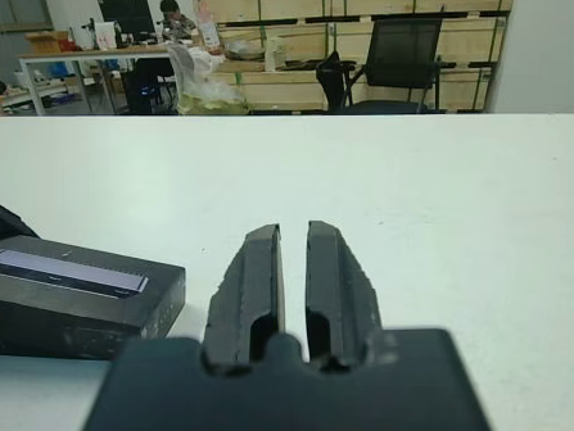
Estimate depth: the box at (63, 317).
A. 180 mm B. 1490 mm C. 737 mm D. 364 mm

A.

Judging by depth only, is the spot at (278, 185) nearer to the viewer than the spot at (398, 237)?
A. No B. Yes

A.

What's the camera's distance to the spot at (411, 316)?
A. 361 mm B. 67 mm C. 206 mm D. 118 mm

C.

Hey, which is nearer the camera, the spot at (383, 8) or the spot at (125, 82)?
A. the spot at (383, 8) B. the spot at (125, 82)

A.

